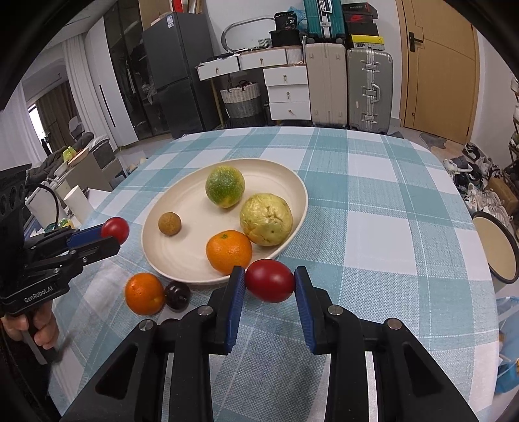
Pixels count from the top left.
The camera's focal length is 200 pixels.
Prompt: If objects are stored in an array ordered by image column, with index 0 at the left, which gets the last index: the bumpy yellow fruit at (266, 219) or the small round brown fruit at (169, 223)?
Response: The bumpy yellow fruit.

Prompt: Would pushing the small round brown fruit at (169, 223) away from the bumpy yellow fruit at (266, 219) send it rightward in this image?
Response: No.

